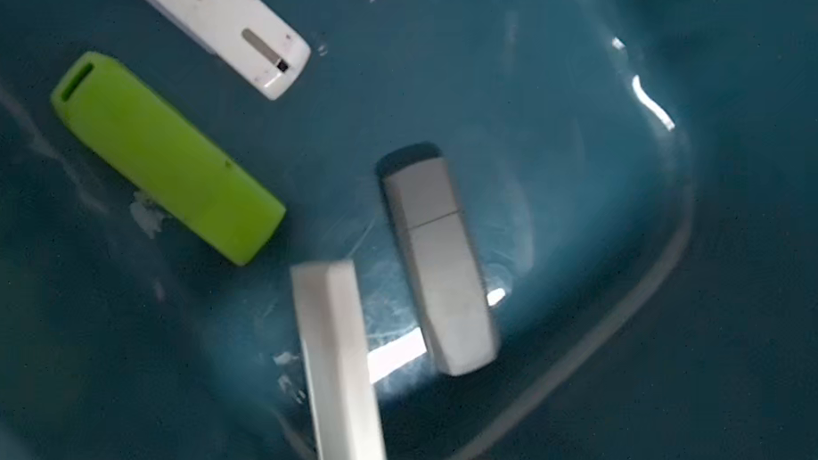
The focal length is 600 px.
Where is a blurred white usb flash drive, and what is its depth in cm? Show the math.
Pixel: (344, 401)
Edges: (310, 411), (376, 401)
Size in the image = sqrt((376 - 310)^2 + (411 - 401)^2) = 67 px
Actual size: about 1.5 cm
Depth = focal length * actual size / size in the image = 600 * 1.5 / 67 = 13.4 cm
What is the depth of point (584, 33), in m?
0.16
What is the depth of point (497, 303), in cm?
16.8
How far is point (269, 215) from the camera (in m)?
0.15
